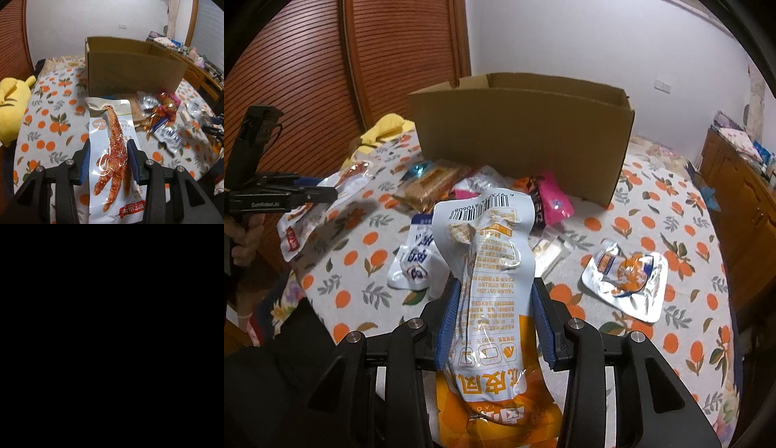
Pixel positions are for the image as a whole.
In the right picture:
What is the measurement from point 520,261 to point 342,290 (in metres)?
0.184

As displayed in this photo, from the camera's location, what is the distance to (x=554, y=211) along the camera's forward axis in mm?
198

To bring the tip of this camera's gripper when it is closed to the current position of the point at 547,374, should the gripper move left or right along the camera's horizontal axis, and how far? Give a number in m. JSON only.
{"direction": "right", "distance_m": 0.036}

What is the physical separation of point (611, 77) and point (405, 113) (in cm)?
174.2

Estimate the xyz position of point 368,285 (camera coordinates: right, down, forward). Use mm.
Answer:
(-122, 55, 175)

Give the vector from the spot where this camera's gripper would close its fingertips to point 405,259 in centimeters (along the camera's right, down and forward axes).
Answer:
(-8.1, -0.9, 4.8)

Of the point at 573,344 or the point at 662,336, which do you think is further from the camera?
the point at 662,336

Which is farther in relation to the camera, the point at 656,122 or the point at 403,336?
the point at 656,122

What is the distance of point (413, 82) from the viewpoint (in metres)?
0.821

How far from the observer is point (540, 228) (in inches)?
7.93

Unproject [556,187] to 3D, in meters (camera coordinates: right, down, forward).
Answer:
(0.067, -0.044, 0.217)

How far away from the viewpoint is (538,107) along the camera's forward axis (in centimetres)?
19.0

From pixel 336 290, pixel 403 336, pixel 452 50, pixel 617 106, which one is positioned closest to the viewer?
pixel 403 336

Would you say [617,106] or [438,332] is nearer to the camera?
[438,332]

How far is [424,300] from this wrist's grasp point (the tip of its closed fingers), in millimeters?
73

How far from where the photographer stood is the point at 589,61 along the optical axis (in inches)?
51.67

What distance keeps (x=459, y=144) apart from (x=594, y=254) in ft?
0.736

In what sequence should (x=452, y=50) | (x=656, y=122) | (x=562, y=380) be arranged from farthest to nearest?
(x=656, y=122), (x=452, y=50), (x=562, y=380)

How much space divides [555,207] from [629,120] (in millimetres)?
116

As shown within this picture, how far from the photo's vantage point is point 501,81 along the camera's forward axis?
0.387m

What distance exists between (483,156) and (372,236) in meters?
0.176

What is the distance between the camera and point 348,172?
0.668 ft

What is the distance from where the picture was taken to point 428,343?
0.222 ft

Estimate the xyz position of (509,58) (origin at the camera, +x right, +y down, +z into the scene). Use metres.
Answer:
(0.147, -1.683, 1.613)

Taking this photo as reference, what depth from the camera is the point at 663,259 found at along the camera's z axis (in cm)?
15.3

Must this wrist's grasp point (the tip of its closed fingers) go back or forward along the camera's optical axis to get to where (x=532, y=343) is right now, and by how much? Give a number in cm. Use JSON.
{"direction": "back", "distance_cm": 3.5}

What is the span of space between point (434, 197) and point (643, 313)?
0.818ft
